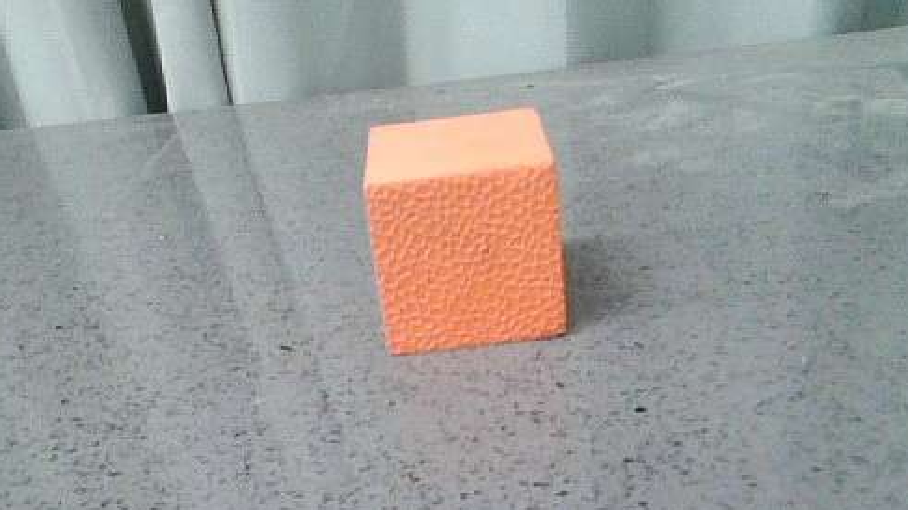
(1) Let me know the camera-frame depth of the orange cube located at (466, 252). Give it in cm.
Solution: ~28.7 cm.
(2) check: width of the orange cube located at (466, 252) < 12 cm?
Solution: Yes.
